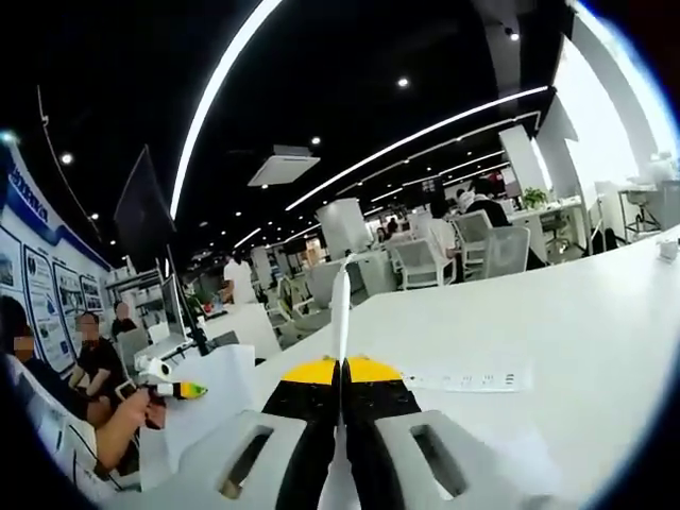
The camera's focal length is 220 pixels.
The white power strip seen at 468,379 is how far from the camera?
0.31m
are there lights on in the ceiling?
yes, there are
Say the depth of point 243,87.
1.70m
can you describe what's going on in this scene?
this is a wide fisheye view of a busy open office with a black ceiling and bright strip lights. a gripper with black and yellow tips is in front, over a white table, holding something thin and white. people are sitting on the left near a wall of posters, and more people, desks and chairs are in the background.
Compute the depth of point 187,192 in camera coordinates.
3.27m
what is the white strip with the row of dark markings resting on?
it's resting on the white table, just past the gripper.
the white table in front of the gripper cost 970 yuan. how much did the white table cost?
970 yuan
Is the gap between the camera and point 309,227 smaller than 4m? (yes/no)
no
